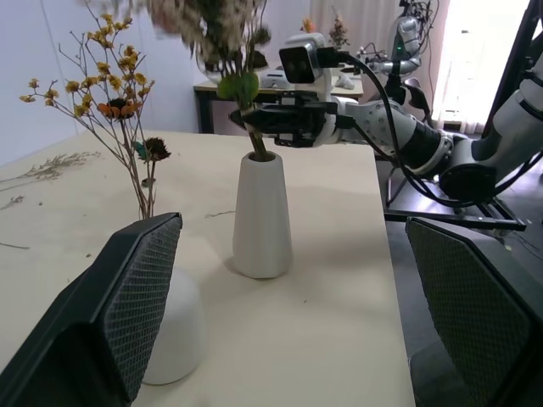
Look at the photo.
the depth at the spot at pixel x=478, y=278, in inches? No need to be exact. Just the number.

3

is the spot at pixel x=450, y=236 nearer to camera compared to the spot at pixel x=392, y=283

Yep

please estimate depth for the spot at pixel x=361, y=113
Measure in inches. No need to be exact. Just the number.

16

